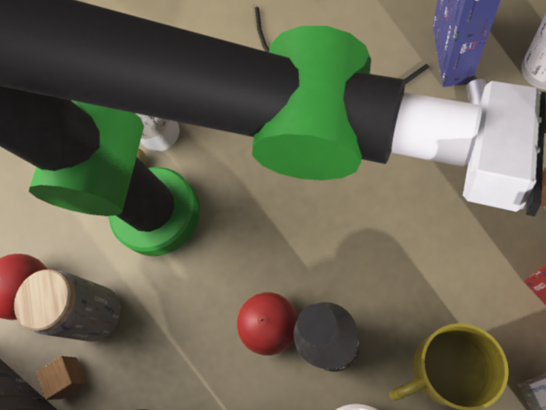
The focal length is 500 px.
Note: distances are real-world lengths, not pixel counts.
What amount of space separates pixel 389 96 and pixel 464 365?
1.134 feet

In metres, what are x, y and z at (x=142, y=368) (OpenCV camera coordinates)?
(-0.162, 0.203, 0.628)

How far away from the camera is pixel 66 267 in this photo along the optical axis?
69.2 centimetres

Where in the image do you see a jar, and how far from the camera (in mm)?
(67, 306), 542 mm

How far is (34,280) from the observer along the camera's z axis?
0.557 meters

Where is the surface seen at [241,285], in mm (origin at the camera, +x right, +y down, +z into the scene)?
(-41, 102, 641)

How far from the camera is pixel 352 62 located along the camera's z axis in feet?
1.299

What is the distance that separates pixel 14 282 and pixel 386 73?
1.836 ft

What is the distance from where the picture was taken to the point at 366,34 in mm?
734

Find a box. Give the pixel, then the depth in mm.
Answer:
(464,18), 554 mm

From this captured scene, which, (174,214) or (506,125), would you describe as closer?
(506,125)

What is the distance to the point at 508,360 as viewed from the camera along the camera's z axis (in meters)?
0.560

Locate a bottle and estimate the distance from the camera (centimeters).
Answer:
(322, 331), 38.0 centimeters

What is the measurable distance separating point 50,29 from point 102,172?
0.179m

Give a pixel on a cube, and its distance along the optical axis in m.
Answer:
[60, 377], 0.604 m

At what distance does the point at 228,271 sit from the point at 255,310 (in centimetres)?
10.1

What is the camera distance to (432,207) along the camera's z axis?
632mm

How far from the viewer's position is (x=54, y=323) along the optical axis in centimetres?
53.8

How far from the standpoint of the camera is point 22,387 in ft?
2.043
